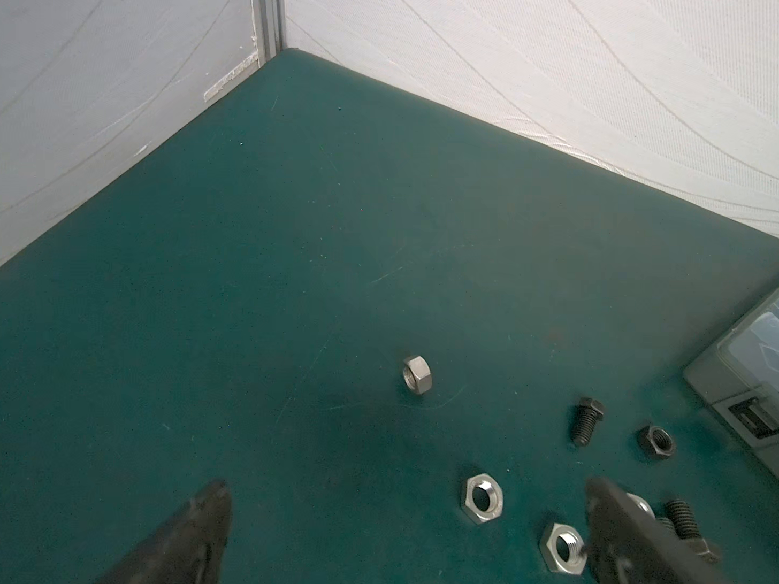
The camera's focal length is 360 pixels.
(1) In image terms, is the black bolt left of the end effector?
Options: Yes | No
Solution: No
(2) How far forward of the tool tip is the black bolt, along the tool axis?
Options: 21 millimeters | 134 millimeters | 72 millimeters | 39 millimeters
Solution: 134 millimeters
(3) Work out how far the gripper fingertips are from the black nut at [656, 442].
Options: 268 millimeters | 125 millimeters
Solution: 268 millimeters
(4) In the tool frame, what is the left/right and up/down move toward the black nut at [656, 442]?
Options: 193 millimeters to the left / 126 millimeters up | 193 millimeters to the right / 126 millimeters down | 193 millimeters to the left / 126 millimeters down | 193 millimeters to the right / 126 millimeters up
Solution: 193 millimeters to the right / 126 millimeters down
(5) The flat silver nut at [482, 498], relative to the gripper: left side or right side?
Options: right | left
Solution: right
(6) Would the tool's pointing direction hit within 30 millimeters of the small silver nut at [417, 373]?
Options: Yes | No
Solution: No
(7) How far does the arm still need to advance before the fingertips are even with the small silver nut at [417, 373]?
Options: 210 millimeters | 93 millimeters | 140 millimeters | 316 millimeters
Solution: 140 millimeters
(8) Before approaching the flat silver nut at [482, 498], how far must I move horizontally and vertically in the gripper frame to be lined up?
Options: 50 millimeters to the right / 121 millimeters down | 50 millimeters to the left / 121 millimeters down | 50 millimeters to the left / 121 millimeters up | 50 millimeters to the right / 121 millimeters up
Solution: 50 millimeters to the right / 121 millimeters down
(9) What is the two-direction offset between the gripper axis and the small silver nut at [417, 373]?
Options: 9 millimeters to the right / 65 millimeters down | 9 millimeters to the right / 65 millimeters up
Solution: 9 millimeters to the right / 65 millimeters down
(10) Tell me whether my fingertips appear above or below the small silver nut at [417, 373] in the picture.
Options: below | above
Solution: below
